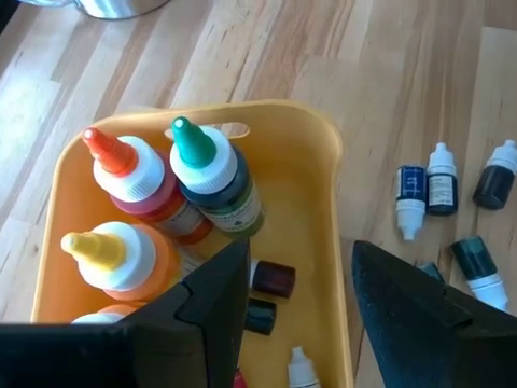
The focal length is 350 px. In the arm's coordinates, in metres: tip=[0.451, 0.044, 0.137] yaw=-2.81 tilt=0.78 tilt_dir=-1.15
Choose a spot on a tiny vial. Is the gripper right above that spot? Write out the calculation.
Tiny vial: at (490, 197)
Spot straight below the gripper: (308, 307)
Offset right in the picture ≈ 0.117 m
Offset up in the picture ≈ 0.063 m
Picture right, in the arm's axes = (cos(yaw), sin(yaw)) = (cos(-2.81), sin(-2.81)) = (-0.946, -0.326)
Picture up, in the arm's axes = (-sin(yaw), cos(yaw)) = (0.326, -0.946)
Move = offset right · picture right + offset up · picture up = 0.117 · (-0.946, -0.326) + 0.063 · (0.326, -0.946) = (-0.090, -0.098) m
Target = tip + move = (0.451, 0.044) + (-0.090, -0.098) = (0.361, -0.054) m
Length of the move = √((-0.090)² + (-0.098)²) = 0.133 m
Lined up (within 0.02 m)? 0.133 ≥ 0.02, so no
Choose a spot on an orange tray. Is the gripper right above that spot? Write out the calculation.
Orange tray: at (291, 147)
Spot straight below the gripper: (308, 307)
Offset right in the picture ≈ -0.007 m
Offset up in the picture ≈ 0.084 m
Picture right, in the arm's axes = (cos(yaw), sin(yaw)) = (cos(-2.81), sin(-2.81)) = (-0.946, -0.326)
Picture up, in the arm's axes = (-sin(yaw), cos(yaw)) = (0.326, -0.946)
Move = offset right · picture right + offset up · picture up = -0.007 · (-0.946, -0.326) + 0.084 · (0.326, -0.946) = (0.034, -0.077) m
Target = tip + move = (0.451, 0.044) + (0.034, -0.077) = (0.485, -0.033) m
Length of the move = √(0.034² + (-0.077)²) = 0.084 m
Lined up (within 0.02 m)? 0.084 ≥ 0.02, so no
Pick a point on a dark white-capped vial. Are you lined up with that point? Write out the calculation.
Dark white-capped vial: at (410, 176)
Spot straight below the gripper: (308, 307)
Offset right in the picture ≈ 0.068 m
Offset up in the picture ≈ 0.078 m
Picture right, in the arm's axes = (cos(yaw), sin(yaw)) = (cos(-2.81), sin(-2.81)) = (-0.946, -0.326)
Picture up, in the arm's axes = (-sin(yaw), cos(yaw)) = (0.326, -0.946)
Move = offset right · picture right + offset up · picture up = 0.068 · (-0.946, -0.326) + 0.078 · (0.326, -0.946) = (-0.039, -0.096) m
Target = tip + move = (0.451, 0.044) + (-0.039, -0.096) = (0.412, -0.052) m
Length of the move = √((-0.039)² + (-0.096)²) = 0.104 m
Lined up (within 0.02 m)? 0.104 ≥ 0.02, so no
